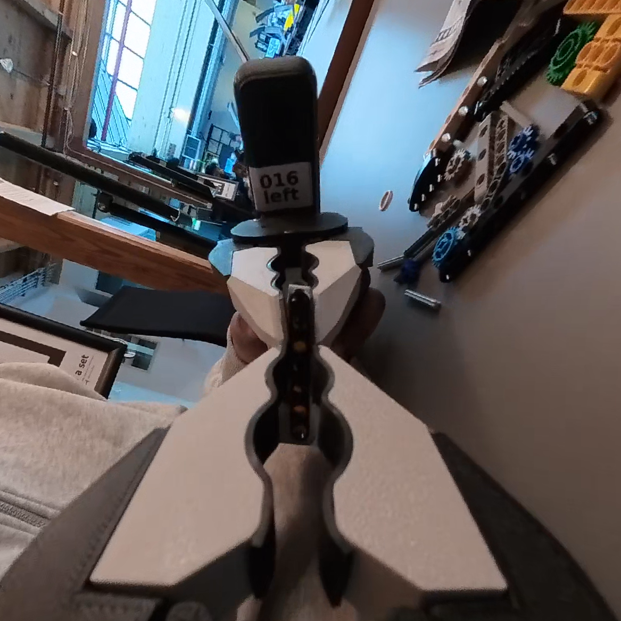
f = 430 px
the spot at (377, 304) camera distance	260 millimeters
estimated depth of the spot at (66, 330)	742 millimeters
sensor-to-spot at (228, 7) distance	5657 millimeters
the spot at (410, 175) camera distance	346 millimeters
